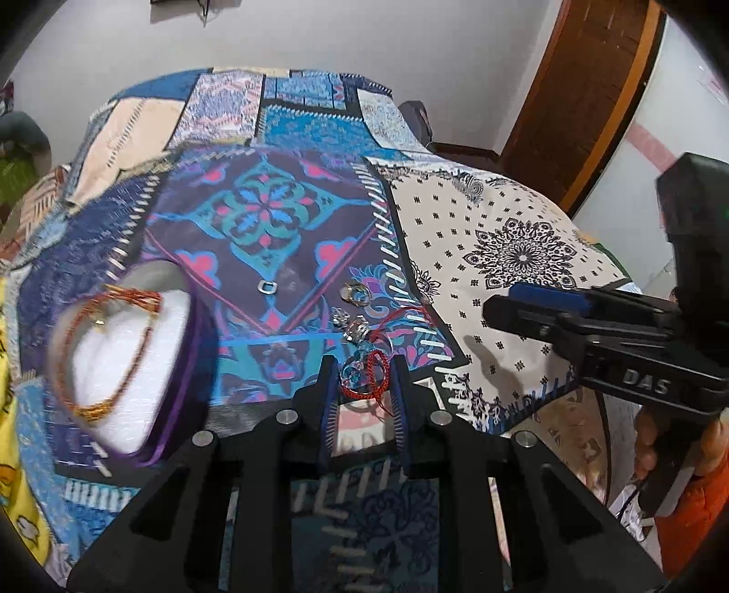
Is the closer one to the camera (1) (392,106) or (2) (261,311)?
(2) (261,311)

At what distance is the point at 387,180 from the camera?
0.795 feet

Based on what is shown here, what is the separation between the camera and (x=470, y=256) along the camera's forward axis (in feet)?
0.78

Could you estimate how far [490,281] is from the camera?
0.21 meters

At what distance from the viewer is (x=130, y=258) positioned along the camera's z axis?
14.0 cm

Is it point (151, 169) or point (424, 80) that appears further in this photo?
point (424, 80)

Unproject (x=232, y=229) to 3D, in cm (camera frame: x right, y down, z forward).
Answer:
(-9.4, -4.6, 17.8)

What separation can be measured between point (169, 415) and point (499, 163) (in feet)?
7.89

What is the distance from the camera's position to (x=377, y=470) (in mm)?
113

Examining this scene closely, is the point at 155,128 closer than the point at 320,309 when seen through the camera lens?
No

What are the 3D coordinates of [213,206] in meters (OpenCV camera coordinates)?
(-0.115, -0.066, 0.181)

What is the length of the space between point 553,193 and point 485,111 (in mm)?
754

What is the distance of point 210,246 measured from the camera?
167mm

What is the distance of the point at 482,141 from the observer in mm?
1795

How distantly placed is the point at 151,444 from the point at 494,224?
12.29 inches

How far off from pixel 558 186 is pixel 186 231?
1.97m

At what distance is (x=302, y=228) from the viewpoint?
0.19 metres

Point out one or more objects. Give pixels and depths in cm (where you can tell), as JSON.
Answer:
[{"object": "small square ring", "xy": [267, 286]}, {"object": "red cord bracelet", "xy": [372, 377]}, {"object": "purple heart-shaped box", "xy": [132, 356], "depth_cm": 9.1}, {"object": "gold ring", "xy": [356, 292]}, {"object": "wooden door", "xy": [588, 91]}]
